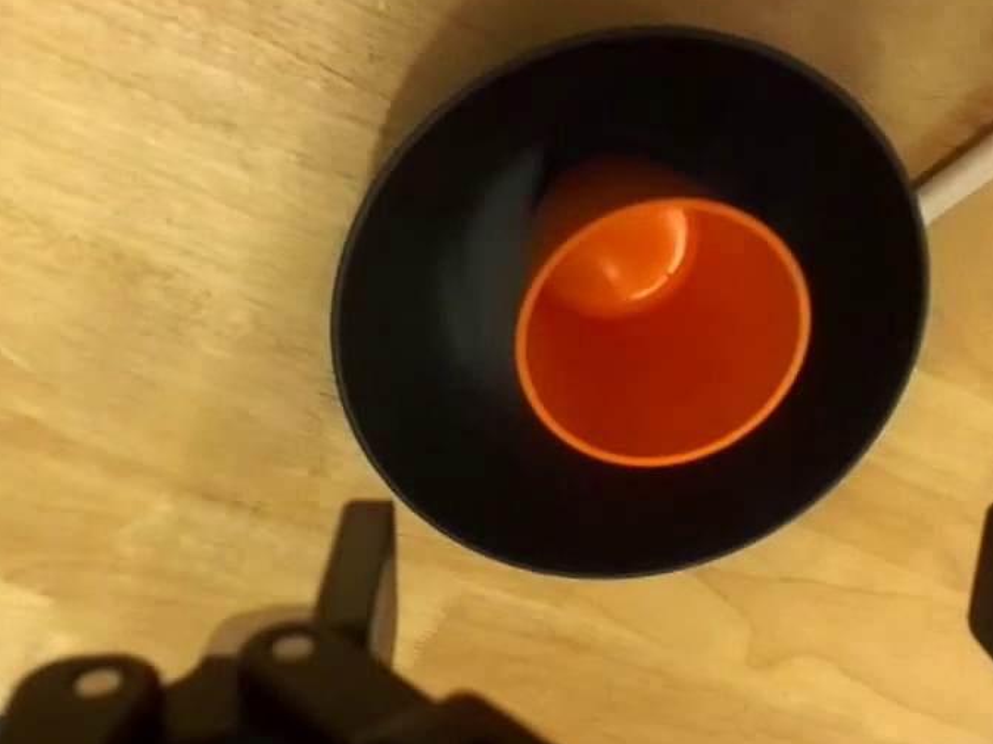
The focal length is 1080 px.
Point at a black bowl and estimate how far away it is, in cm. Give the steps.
Position in the image: (691, 99)
Edge pixels: (383, 475), (877, 130)
Apparent span = sqrt((877 - 383)^2 + (475 - 130)^2) = 603 px
Physical span ≈ 17.1 cm
Depth = focal length * physical span / apparent span = 1080 * 17.1 / 603 = 30.6 cm
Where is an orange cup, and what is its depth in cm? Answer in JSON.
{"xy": [665, 317], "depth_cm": 35.7}
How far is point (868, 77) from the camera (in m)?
0.341
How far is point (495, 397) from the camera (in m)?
0.372
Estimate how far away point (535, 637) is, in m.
0.453
